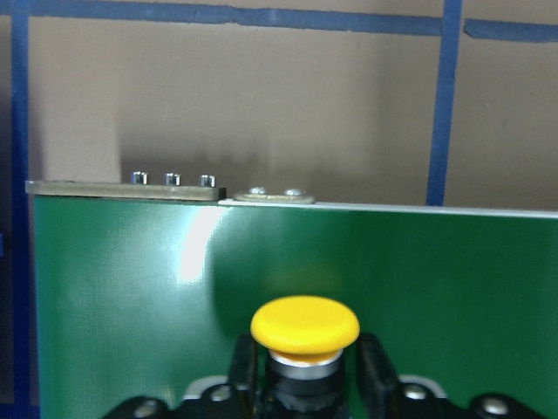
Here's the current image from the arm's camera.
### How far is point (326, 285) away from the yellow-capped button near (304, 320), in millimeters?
My estimate is 23 mm.

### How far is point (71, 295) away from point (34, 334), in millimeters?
My estimate is 105 mm.

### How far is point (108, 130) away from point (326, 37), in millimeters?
My estimate is 133 mm.

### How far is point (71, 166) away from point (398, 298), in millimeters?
My estimate is 192 mm.

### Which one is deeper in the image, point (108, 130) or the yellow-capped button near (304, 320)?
It's point (108, 130).

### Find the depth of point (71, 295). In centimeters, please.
Approximately 16.8 cm.

